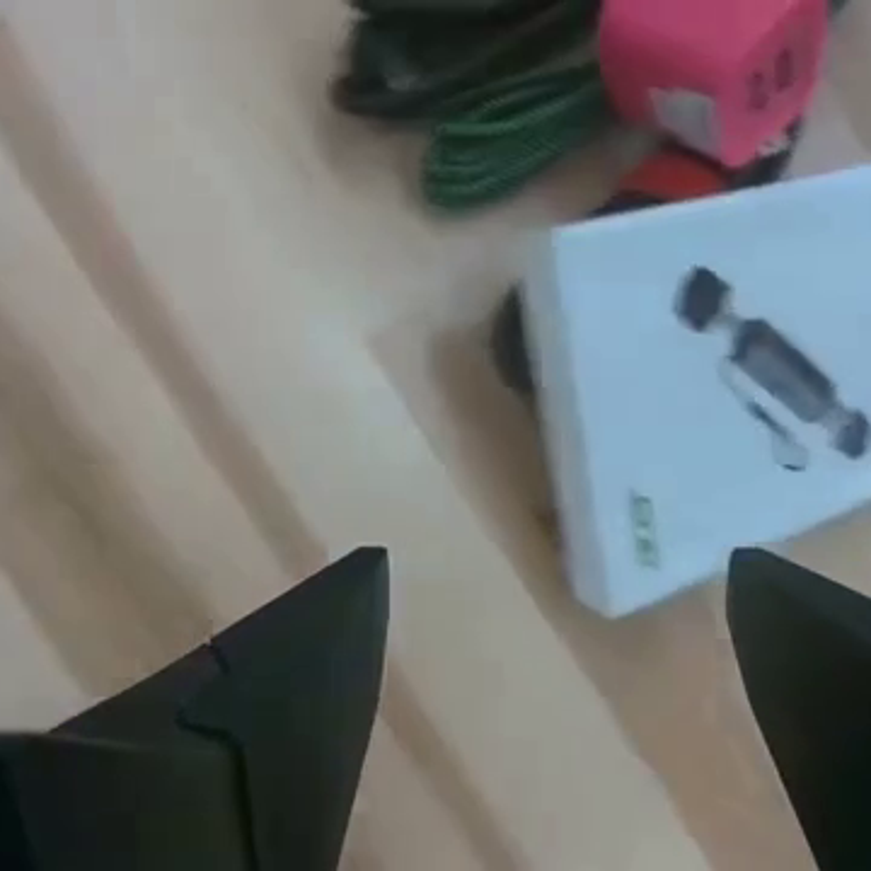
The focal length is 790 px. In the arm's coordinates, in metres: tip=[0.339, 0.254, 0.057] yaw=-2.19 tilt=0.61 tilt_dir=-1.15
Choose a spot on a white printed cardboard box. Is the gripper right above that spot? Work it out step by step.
White printed cardboard box: pixel (734, 313)
Spot straight below the gripper: (429, 571)
Error right in the picture ≈ 0.060 m
Error up in the picture ≈ 0.057 m
Picture right, in the arm's axes = (cos(yaw), sin(yaw)) = (cos(-2.19), sin(-2.19)) = (-0.580, -0.814)
Picture up, in the arm's axes = (-sin(yaw), cos(yaw)) = (0.814, -0.580)
Move = error right × picture right + error up × picture up = 0.060 × (-0.580, -0.814) + 0.057 × (0.814, -0.580) = (0.012, -0.082) m
Goal = tip + move = (0.339, 0.254) + (0.012, -0.082) = (0.351, 0.172) m
Distance to move = √(0.012² + (-0.082)²) = 0.083 m
Lined up (within 0.02 m)? 0.083 ≥ 0.02, so no
